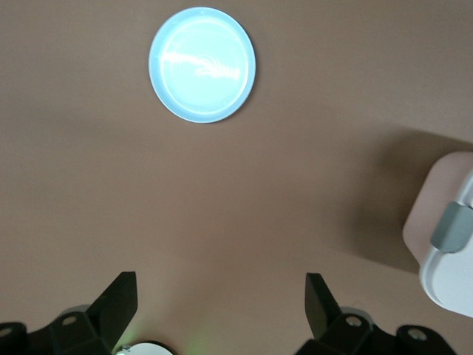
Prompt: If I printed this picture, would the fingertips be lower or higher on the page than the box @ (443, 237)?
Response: lower

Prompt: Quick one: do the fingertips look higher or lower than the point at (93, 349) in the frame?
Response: higher

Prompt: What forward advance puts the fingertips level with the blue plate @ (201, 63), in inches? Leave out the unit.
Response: 14.1

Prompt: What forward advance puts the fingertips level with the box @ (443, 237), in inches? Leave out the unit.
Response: 8.1

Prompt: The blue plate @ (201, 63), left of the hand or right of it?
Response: left

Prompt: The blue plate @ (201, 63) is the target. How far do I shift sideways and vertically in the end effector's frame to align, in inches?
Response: left 2.2 and up 9.3

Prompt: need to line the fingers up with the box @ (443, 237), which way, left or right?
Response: right

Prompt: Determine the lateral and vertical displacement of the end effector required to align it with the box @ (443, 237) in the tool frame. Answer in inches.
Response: right 11.0 and down 1.2

